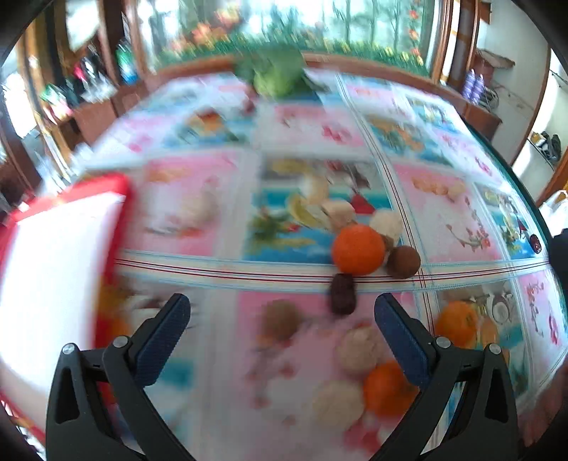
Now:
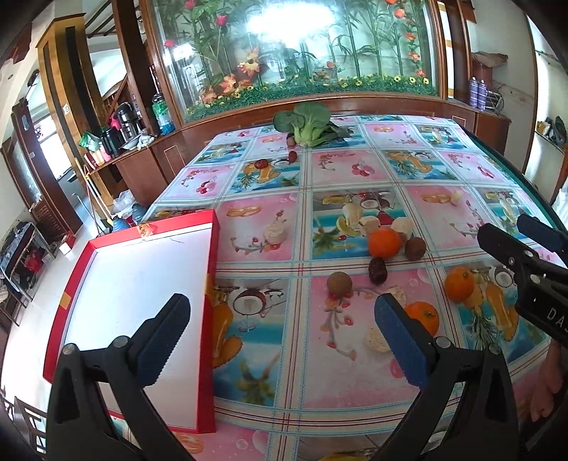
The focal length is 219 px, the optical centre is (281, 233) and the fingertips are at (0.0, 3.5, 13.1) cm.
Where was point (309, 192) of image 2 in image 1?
[258, 153]
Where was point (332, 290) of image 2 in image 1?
[269, 319]
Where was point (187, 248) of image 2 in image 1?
[93, 225]
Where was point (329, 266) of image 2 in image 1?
[268, 275]
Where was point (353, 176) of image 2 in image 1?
[323, 139]
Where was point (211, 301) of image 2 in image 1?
[103, 311]
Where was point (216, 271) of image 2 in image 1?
[118, 264]
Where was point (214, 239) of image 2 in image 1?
[124, 215]
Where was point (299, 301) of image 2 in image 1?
[217, 328]
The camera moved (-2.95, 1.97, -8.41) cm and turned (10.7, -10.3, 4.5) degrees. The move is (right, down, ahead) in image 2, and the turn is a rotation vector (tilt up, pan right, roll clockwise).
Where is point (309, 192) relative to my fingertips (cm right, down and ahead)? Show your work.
In image 1: (258, 153)
Lens distortion: too large to triangulate
Depth: about 32.0 cm
Right of the camera: about 4.2 cm
Down from the camera: about -6.2 cm
Offset = (right, down, depth) - fingertips = (4.2, -6.2, 32.0) - (0.0, 3.5, 13.1) = (4.2, -9.7, 18.9) cm
Is that point where the fingertips would close? no
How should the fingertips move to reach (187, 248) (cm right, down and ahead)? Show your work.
In image 1: (93, 225)
Lens distortion: too large to triangulate
Depth: about 27.1 cm
Right of the camera: about -12.5 cm
Down from the camera: about 1.9 cm
Offset = (right, down, depth) - fingertips = (-12.5, 1.9, 27.1) - (0.0, 3.5, 13.1) = (-12.5, -1.6, 14.0) cm
Is that point where the fingertips would close? no
